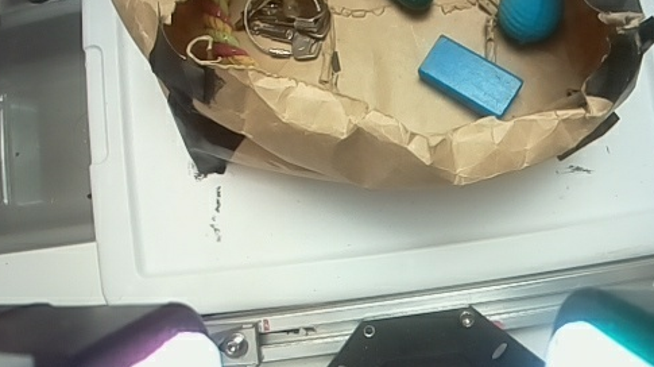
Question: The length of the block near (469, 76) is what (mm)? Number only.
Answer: 60

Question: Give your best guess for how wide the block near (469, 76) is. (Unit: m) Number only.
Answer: 0.032

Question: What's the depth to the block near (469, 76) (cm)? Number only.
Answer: 27.6

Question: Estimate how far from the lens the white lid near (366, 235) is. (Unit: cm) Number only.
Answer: 28.3

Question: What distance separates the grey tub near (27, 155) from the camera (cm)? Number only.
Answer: 29.2

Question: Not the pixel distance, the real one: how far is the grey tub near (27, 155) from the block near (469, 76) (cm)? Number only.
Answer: 30.3

